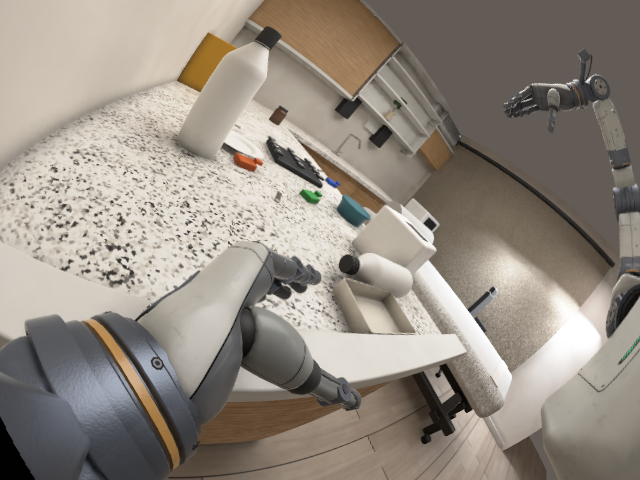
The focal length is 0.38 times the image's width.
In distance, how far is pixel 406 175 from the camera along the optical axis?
12.889 ft

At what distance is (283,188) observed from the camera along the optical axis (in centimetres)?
58.5

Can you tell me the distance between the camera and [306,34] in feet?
6.24

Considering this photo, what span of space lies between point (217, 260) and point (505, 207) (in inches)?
147.19

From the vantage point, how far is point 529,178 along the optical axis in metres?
2.53

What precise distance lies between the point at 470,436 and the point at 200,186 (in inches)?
119.52

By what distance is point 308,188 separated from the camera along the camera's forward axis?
2.430 feet

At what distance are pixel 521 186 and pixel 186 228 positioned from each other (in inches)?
152.17

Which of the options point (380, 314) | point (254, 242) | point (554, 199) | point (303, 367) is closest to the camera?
point (303, 367)

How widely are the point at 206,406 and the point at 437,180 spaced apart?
14.144ft

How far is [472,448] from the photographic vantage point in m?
1.44

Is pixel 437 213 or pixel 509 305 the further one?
pixel 437 213

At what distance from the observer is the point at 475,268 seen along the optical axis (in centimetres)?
283.9

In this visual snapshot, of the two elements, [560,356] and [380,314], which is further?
[560,356]

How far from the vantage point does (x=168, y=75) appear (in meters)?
0.63

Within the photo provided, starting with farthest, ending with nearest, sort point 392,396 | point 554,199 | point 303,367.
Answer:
point 554,199 > point 392,396 > point 303,367

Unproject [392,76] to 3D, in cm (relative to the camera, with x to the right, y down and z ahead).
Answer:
(96.7, -218.0, 263.2)

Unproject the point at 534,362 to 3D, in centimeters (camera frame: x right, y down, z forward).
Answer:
(260.1, 148.5, 185.3)

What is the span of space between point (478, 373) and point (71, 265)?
1.78 meters

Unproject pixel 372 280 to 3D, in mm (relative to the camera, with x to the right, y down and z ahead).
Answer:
(89, 68, 399)

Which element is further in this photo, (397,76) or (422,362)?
(397,76)

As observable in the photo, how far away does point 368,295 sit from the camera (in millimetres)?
414

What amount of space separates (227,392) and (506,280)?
3432mm
